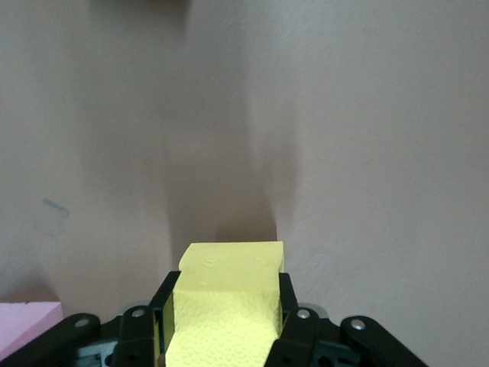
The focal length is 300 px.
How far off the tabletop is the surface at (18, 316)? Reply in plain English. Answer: Its height is 1.6 cm.
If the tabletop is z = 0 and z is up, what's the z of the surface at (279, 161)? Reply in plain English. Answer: It's 0.0 cm up.
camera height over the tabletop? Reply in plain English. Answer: The camera is at 19.8 cm.
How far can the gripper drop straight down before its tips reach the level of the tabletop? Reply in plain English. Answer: I'd estimate 4.3 cm.
